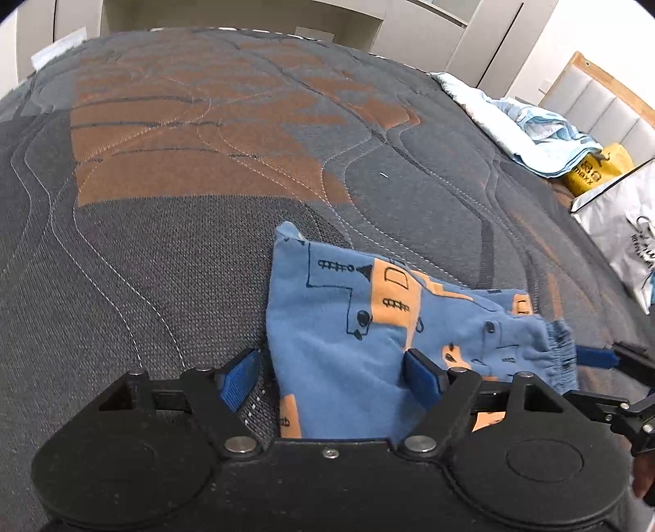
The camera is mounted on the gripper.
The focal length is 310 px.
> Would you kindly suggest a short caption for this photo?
Robot gripper handling clothing on a bed
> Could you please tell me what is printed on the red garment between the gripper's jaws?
The garment there is actually blue, with orange and dark cartoon-like drawings printed on it.
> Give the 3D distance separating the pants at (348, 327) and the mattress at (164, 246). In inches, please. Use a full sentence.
The segment joining the pants at (348, 327) and the mattress at (164, 246) has a length of 5 inches.
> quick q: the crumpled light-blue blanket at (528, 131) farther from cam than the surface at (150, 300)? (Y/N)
Y
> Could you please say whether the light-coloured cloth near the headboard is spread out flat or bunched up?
Bunched up
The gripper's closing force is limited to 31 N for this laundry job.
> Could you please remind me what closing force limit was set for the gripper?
The gripper's closing force is limited to 31 N.
